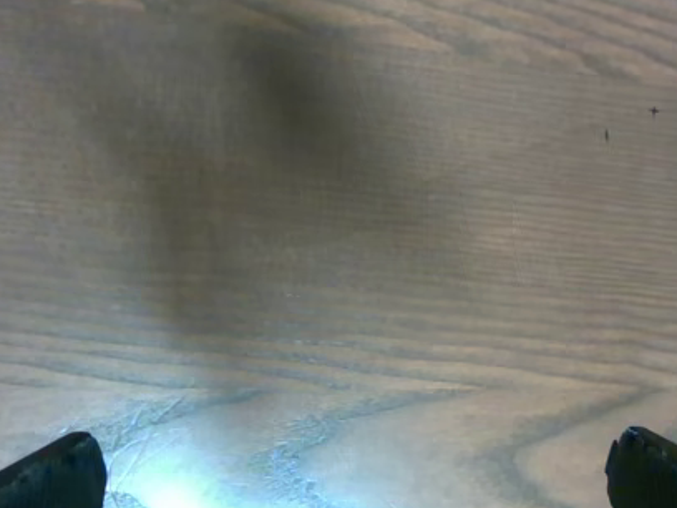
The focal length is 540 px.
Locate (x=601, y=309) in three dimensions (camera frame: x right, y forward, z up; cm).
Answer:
(14.6, 29.2, -3.1)

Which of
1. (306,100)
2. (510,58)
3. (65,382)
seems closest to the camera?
(65,382)

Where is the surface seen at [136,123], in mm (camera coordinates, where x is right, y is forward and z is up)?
(-95, 259, 61)

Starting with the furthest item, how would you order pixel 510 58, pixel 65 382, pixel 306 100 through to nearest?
pixel 510 58, pixel 306 100, pixel 65 382

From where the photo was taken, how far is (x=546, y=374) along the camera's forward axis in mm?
281

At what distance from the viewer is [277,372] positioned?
25.5 cm

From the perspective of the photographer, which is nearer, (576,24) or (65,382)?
(65,382)

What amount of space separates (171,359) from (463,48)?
0.22 m

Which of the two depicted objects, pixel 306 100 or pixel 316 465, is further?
pixel 306 100

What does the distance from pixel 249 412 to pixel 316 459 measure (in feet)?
0.13

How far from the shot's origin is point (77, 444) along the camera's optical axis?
8.8 centimetres

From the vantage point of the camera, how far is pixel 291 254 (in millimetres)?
264

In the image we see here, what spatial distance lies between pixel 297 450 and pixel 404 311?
85 mm

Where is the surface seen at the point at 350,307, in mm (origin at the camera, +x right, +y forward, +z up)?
(6, 266, -27)

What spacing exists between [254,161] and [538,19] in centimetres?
18.5

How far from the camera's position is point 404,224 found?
277 mm

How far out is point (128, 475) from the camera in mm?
237

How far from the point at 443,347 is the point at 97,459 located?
202mm

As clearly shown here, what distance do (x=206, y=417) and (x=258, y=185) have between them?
112 millimetres

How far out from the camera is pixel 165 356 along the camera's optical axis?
0.810 feet

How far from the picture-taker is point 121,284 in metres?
0.25

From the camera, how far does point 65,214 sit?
24.7cm
